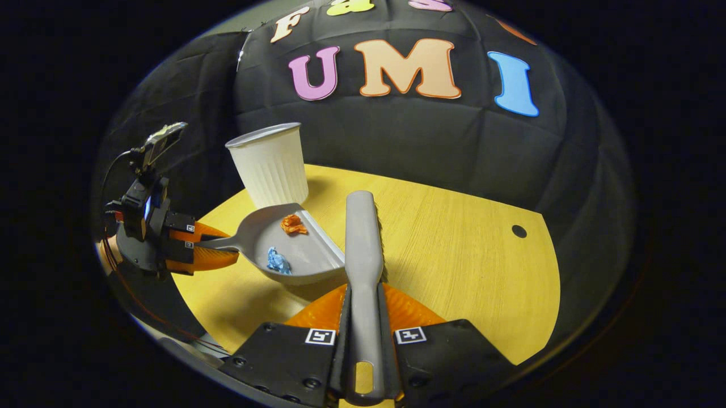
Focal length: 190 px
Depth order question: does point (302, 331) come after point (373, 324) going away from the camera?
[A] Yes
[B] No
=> [B]
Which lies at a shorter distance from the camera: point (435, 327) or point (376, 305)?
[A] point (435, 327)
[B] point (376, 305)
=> [A]
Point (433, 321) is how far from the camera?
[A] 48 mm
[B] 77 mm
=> [B]
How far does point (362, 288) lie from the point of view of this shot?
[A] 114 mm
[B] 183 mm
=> [A]
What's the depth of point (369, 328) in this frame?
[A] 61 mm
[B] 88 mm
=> [B]
